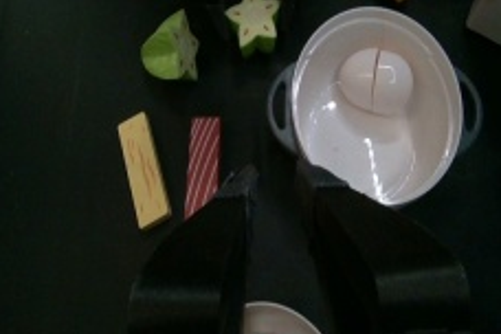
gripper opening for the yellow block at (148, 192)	25 millimetres
